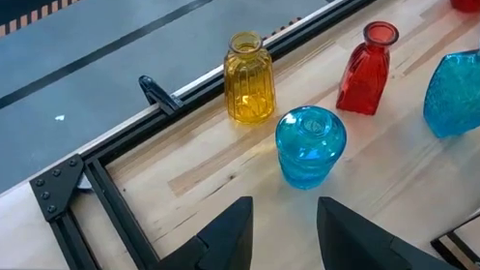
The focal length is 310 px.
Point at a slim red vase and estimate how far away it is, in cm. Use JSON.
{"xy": [365, 77], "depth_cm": 36.7}
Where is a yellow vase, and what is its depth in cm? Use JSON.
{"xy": [249, 75], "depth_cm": 34.4}
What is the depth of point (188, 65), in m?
1.638
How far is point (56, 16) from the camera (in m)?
1.859
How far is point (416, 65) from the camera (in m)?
0.451
